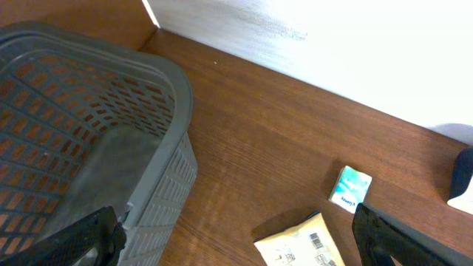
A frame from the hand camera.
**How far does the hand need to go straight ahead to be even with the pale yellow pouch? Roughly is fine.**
approximately 0.22 m

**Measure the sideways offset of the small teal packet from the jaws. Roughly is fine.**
right: 0.22 m

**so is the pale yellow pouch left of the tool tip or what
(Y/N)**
N

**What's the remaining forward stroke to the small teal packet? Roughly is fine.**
approximately 0.29 m

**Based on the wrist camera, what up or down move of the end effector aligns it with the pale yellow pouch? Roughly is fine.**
down: 0.29 m

